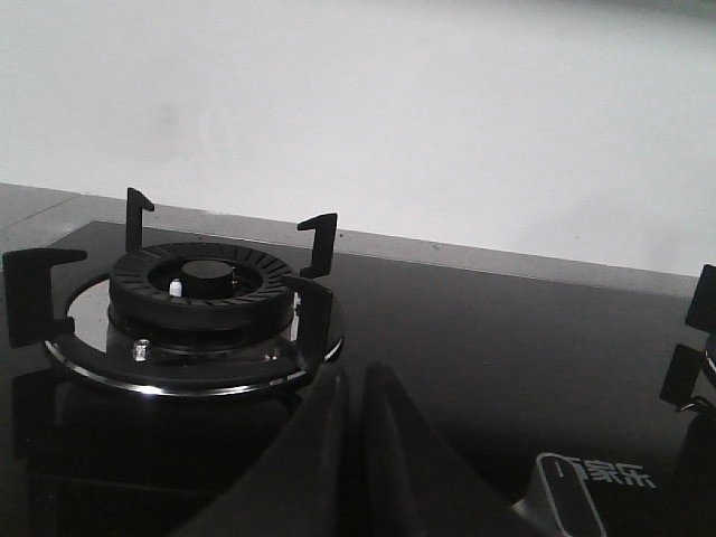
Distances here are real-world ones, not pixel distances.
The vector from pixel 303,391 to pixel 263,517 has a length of 23.4 cm.
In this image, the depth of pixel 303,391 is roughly 29.1 cm.
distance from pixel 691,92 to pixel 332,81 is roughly 36.3 cm
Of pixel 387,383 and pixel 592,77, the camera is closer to pixel 387,383.
